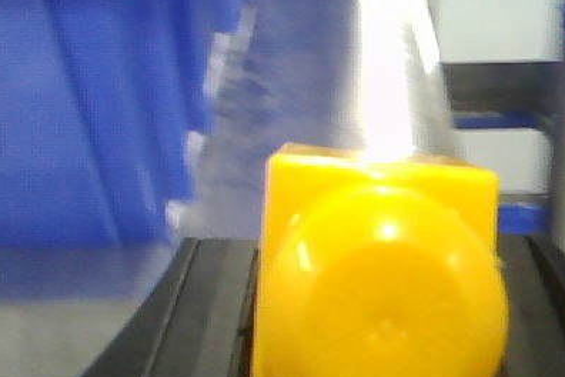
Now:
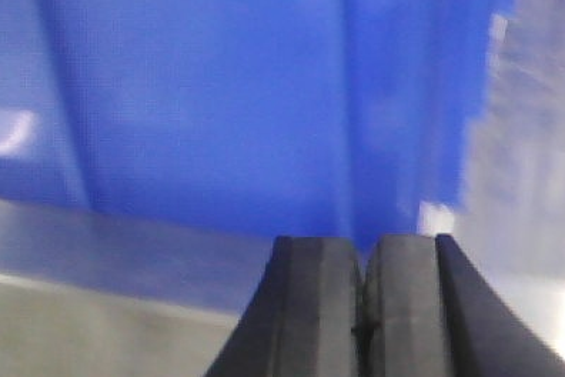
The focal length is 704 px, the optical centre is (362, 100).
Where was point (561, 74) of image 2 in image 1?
[275, 77]
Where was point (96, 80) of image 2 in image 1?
out of view
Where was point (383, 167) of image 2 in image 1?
[128, 186]
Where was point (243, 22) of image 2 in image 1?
[13, 113]
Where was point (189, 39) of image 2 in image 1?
out of view
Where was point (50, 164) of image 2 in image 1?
out of view
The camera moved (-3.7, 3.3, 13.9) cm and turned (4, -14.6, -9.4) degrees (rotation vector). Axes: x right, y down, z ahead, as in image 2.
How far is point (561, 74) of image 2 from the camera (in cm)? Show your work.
In image 1: (275, 77)
Lens distortion: small
With the camera's turn undone = (275, 77) rotated by (-4, 14.6, 9.4) degrees = (456, 127)
Parallax in x = 456 - 561 = -105 px
Pixels from centre = 456 - 362 = 94 px
Depth = (focal length * move right - pixels from centre * move ahead) / parallax = (704 * (-3.7) - 94 * 13.9) / (-105) = (-2604.8 - 1306.6) / (-105) = -3911.4 / (-105) = 37.3 cm
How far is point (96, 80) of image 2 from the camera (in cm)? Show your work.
In image 1: out of view, so can't triangulate
Depth by eye: about 23.0 cm
